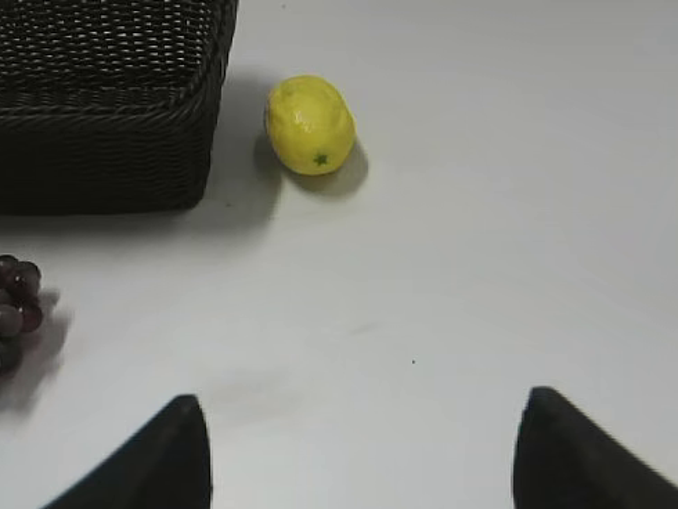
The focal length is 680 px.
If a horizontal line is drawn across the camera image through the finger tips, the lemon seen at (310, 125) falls above it.
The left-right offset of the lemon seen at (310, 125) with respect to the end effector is 3 cm to the left.
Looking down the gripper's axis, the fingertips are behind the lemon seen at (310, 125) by 38 cm.
